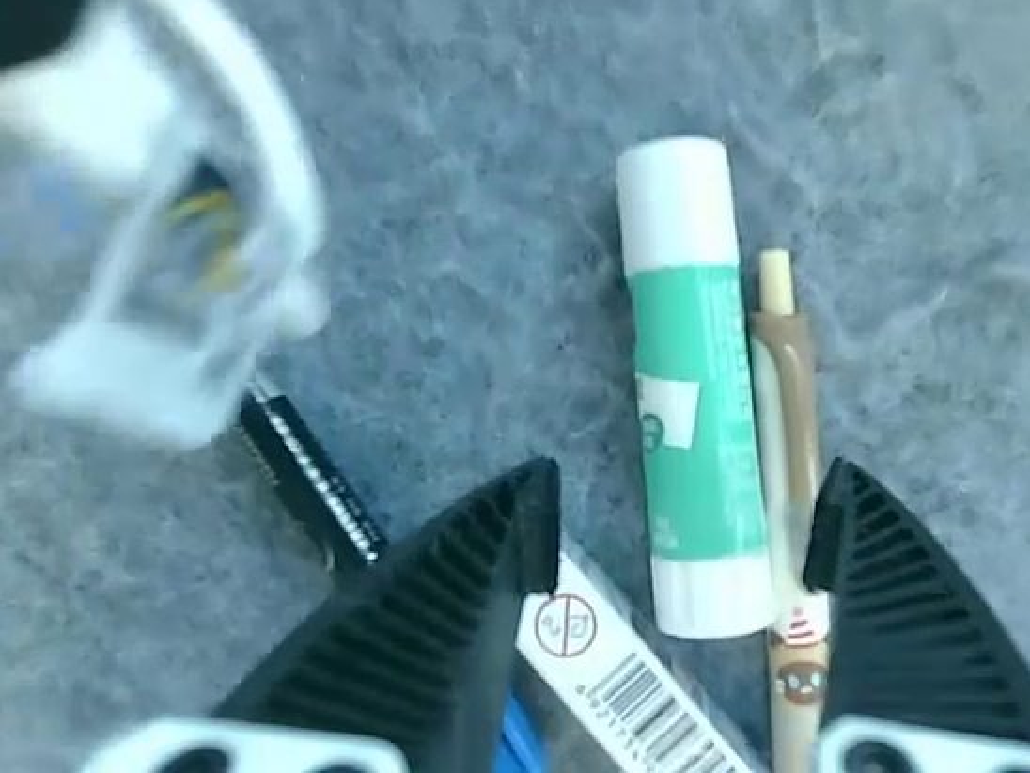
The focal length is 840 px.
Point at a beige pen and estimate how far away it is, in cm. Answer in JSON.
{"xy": [782, 350], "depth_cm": 15.5}
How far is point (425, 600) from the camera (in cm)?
9.7
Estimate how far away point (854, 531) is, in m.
0.110
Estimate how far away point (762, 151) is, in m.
0.163
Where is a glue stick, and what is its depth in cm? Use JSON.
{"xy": [707, 533], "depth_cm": 14.0}
